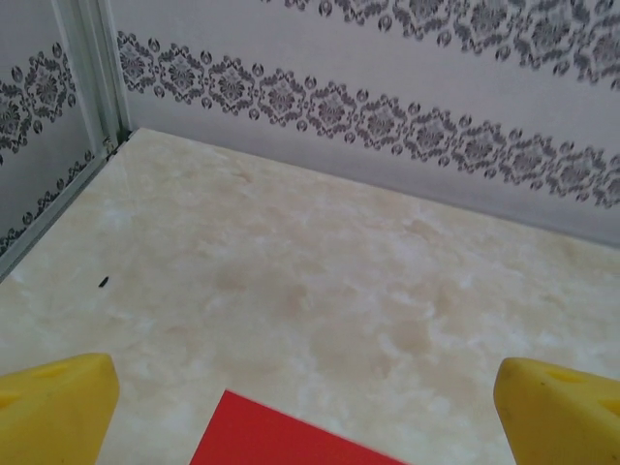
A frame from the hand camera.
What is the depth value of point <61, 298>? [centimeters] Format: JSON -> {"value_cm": 31.4}
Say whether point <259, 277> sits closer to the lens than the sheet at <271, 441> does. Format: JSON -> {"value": false}
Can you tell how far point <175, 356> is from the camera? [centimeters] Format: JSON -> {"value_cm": 29.9}
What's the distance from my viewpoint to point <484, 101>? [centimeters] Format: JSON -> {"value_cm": 40.4}
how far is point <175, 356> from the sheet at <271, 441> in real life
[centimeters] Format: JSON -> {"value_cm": 9.7}
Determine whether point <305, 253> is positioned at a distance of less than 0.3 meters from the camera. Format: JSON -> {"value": false}
